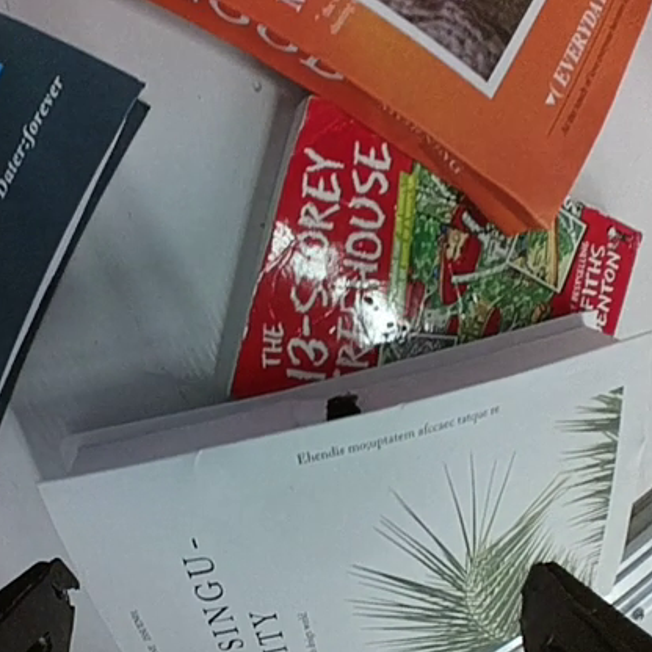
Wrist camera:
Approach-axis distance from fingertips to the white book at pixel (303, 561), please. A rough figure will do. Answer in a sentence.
The white book at pixel (303, 561) lies ahead of the gripper tips, along the gripper axis, by 8 cm.
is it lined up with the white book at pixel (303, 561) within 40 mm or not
no
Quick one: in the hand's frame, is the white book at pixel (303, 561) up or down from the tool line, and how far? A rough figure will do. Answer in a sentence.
The up/down offset of the white book at pixel (303, 561) from the tool axis, in the gripper's frame, is 9 cm down.
